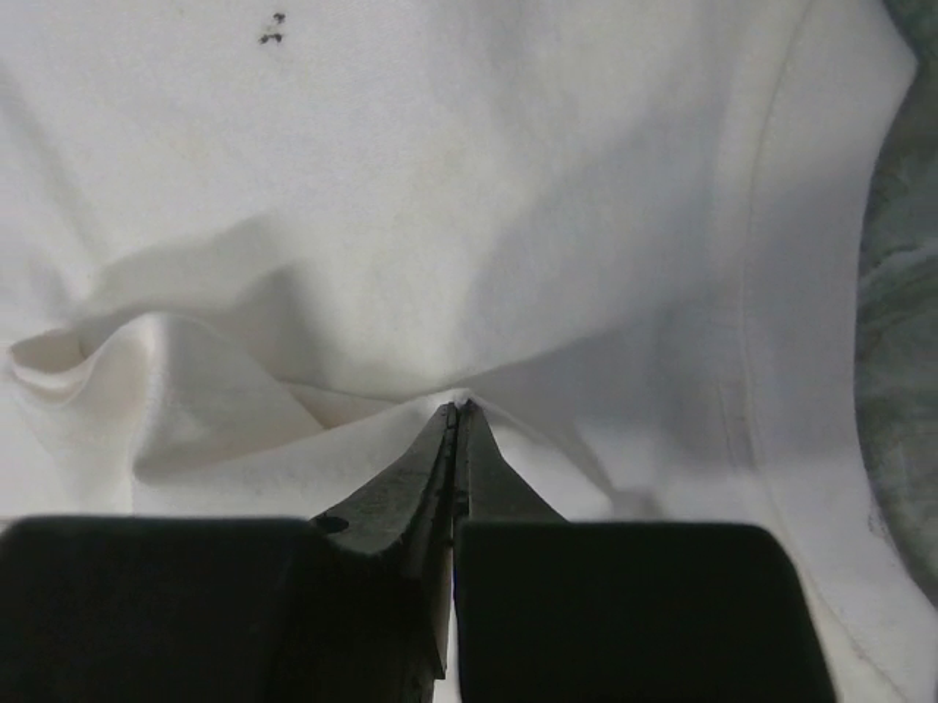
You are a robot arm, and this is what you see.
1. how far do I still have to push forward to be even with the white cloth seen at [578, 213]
0.029 m.
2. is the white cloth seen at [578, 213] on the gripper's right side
yep
